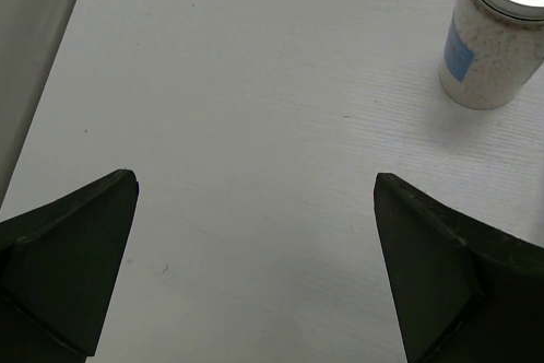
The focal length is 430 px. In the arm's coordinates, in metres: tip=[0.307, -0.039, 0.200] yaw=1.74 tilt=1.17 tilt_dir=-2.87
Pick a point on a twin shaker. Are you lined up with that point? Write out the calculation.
Twin shaker: pixel (525, 3)
Spot straight below the gripper: (318, 221)
Offset right in the image ≈ 0.109 m
Offset up in the image ≈ 0.079 m
Image right, in the arm's axes = (cos(yaw), sin(yaw)) = (cos(1.74), sin(1.74)) = (-0.168, 0.986)
Image up, in the arm's axes = (-sin(yaw), cos(yaw)) = (-0.986, -0.168)
Move = offset right × image right + offset up × image up = 0.109 × (-0.168, 0.986) + 0.079 × (-0.986, -0.168) = (-0.096, 0.094) m
Goal = tip + move = (0.307, -0.039) + (-0.096, 0.094) = (0.211, 0.055) m
Distance to move = √((-0.096)² + 0.094²) = 0.134 m
Lined up (within 0.02 m)? 0.134 ≥ 0.02, so no
